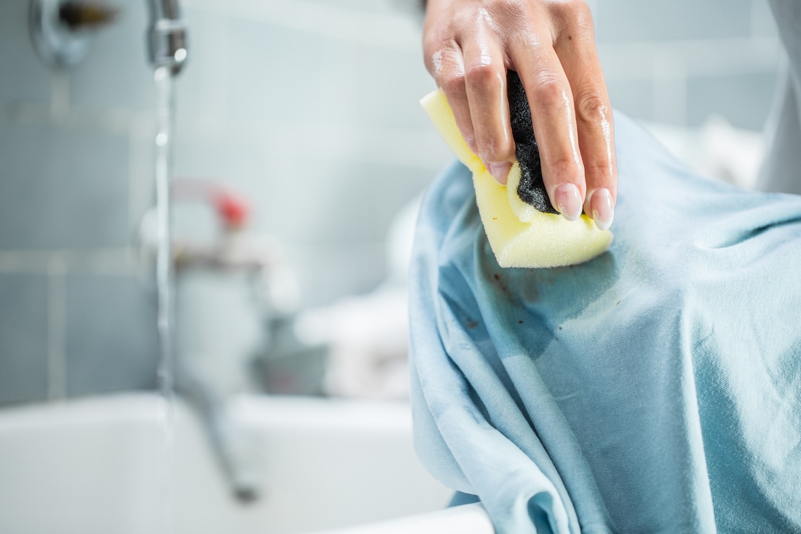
As the crow flies, the yellow sponge @ (515, 215) to point (522, 25) is 80 mm.
As far as I can tell, point (617, 436) is 318 mm from the camera.
The real-world distance between point (541, 288) and point (441, 294) is approximately 46 mm.
From the viewpoint of this photo, point (441, 294) is 365 mm away.
From the lens, the yellow sponge @ (515, 215) is about 329 mm away.
